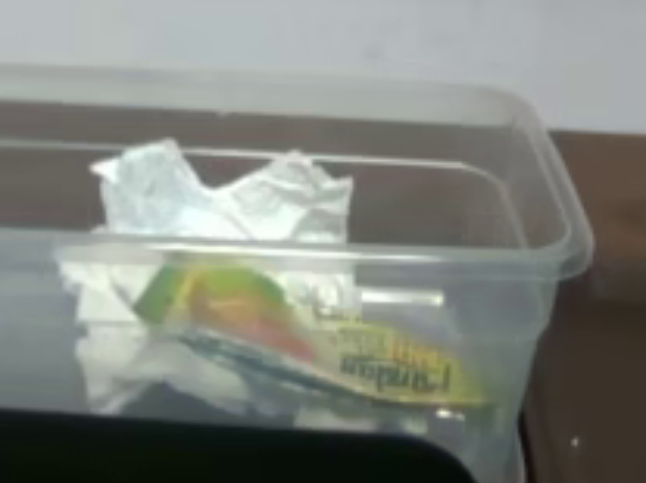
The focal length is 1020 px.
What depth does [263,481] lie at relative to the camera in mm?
327

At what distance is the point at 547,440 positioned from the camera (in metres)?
0.385

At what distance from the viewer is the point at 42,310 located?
0.306 metres

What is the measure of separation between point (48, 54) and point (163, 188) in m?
0.246

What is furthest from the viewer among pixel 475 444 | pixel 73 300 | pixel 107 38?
pixel 107 38

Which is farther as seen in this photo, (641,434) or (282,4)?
(282,4)

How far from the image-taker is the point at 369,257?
0.295 m

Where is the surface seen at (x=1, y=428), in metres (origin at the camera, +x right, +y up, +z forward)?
(-0.103, -0.060, 0.318)

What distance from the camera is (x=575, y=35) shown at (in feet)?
1.992

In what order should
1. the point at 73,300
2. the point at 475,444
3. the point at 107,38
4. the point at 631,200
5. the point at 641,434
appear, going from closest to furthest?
1. the point at 73,300
2. the point at 475,444
3. the point at 641,434
4. the point at 631,200
5. the point at 107,38

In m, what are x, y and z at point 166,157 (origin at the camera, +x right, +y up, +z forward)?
(-0.064, 0.034, 0.411)

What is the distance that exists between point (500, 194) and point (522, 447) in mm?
96

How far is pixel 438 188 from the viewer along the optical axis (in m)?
0.416

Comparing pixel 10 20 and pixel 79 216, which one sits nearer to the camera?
pixel 79 216

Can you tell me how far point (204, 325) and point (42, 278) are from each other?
51 millimetres

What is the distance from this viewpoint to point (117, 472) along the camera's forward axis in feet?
1.062

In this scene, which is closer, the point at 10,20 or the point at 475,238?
the point at 475,238

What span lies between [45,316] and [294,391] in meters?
0.083

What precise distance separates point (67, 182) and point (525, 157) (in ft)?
0.625

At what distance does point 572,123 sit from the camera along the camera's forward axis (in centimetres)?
63.6

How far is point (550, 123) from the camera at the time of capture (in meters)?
0.636

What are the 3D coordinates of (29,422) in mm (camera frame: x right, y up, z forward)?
(-93, -57, 318)

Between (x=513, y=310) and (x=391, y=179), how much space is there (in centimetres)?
11.9
